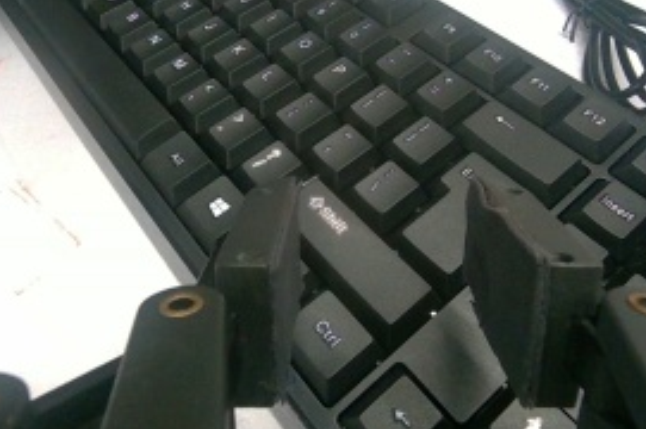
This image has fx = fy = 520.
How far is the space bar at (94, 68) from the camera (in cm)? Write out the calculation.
Actual size ~ 1.6 cm
Endpoints: (78, 82), (114, 54)
Apparent size = sqrt((114 - 78)**2 + (82 - 54)**2) = 46 px
Depth = focal length * actual size / apparent size = 520 * 1.6 / 46 = 18.1 cm
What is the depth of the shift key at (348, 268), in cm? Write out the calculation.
Actual size ~ 1.6 cm
Endpoints: (332, 284), (378, 239)
Apparent size = sqrt((378 - 332)**2 + (284 - 239)**2) = 64 px
Depth = focal length * actual size / apparent size = 520 * 1.6 / 64 = 13.0 cm
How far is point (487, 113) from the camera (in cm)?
15.3
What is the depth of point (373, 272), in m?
0.129
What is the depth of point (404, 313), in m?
0.122
